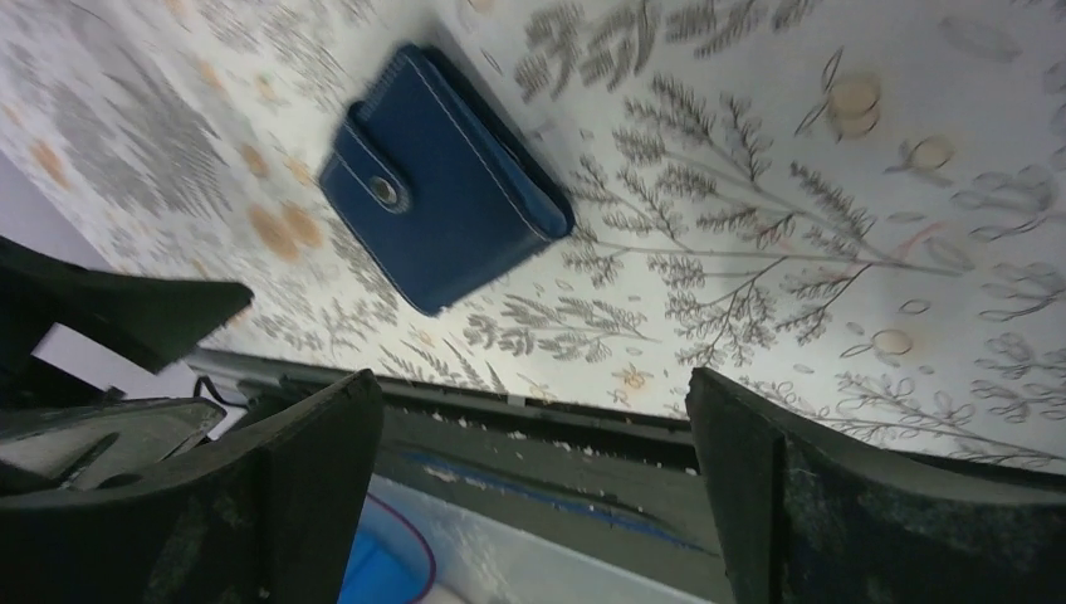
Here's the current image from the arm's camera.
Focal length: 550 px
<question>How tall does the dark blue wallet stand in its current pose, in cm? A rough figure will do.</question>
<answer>2</answer>
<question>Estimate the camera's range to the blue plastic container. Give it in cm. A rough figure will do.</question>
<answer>81</answer>
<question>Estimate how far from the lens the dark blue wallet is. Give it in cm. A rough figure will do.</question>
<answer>18</answer>
